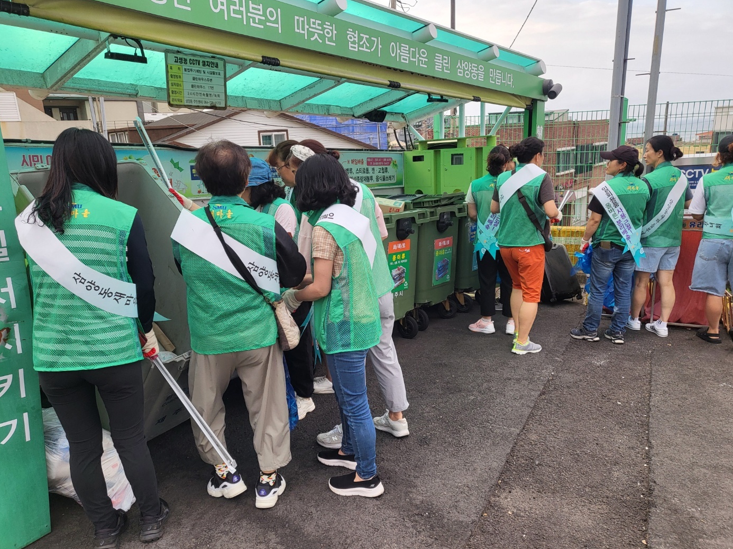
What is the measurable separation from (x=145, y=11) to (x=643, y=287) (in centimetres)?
477

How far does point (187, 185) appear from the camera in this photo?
14.0 feet

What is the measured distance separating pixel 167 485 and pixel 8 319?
124 centimetres

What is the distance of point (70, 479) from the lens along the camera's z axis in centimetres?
241

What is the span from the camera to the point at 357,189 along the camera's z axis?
262 centimetres

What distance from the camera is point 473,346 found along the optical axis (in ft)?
15.5

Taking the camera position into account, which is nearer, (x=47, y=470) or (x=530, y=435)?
(x=47, y=470)

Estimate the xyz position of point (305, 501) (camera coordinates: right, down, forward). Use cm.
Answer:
(-32, 119, 258)

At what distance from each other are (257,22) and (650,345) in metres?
4.35

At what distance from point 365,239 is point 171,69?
2267 millimetres

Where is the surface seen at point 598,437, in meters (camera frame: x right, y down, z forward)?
(1.47, 1.03, 3.12)

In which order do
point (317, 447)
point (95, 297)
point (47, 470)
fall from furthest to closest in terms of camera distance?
1. point (317, 447)
2. point (47, 470)
3. point (95, 297)

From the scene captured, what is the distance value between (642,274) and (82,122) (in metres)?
19.3

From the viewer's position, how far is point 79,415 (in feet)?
6.94

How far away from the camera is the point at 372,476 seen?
2.62 meters

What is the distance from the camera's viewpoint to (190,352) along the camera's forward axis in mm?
2707

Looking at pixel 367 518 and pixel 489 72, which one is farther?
pixel 489 72

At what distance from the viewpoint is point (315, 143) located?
302 centimetres

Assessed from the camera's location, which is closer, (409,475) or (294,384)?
(409,475)

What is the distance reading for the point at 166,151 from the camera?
408 cm

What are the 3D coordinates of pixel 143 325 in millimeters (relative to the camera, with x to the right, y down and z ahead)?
(-1031, 234, 2267)

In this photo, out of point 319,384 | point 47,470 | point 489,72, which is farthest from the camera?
point 489,72

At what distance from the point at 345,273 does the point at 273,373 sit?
0.64 meters
